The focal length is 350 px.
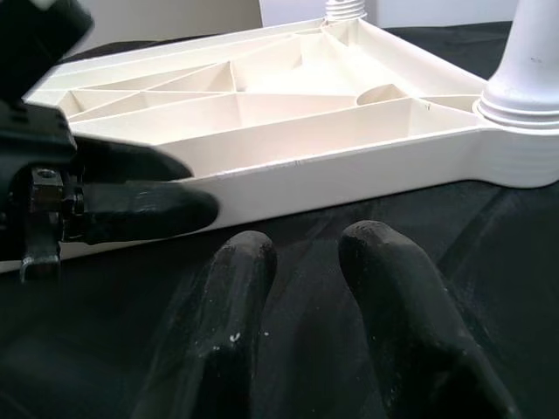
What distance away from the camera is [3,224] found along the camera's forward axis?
0.392ft

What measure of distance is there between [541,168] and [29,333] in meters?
0.251

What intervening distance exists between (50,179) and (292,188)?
4.04 inches

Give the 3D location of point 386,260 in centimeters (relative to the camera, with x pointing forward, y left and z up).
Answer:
(7.4, -2.2, -1.1)

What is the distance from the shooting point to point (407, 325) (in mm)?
62

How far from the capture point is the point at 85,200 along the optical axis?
12.8 centimetres

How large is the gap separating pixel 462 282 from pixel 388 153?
0.071 m

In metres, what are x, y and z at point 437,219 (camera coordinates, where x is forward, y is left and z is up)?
(0.172, -0.076, -0.007)

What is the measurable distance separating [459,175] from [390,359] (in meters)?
0.151

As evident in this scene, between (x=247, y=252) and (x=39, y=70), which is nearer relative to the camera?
(x=247, y=252)

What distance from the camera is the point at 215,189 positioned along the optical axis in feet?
0.556

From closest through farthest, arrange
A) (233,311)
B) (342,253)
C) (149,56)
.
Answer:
(233,311)
(342,253)
(149,56)

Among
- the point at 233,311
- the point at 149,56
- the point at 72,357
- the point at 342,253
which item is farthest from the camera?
the point at 149,56

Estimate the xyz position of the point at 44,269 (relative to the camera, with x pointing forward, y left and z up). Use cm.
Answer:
(11.8, 7.8, -2.1)

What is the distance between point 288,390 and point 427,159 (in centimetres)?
12.8

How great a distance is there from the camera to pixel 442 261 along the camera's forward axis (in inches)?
6.01

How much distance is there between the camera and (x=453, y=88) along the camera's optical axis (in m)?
0.228

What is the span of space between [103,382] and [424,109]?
21.1 cm

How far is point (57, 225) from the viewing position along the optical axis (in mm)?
124

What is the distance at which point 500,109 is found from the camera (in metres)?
0.171

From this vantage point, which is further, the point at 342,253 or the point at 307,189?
the point at 307,189

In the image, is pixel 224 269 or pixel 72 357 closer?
pixel 224 269

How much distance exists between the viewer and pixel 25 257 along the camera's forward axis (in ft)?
0.383
